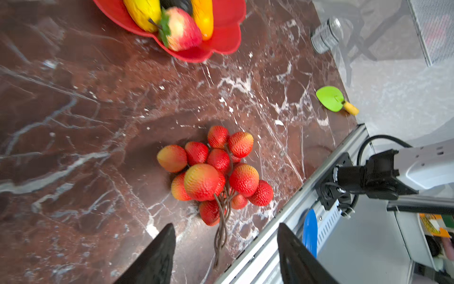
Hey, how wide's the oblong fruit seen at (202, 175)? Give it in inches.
I'd put it at 1.4 inches.
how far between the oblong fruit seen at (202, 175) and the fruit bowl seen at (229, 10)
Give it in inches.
roughly 12.0 inches
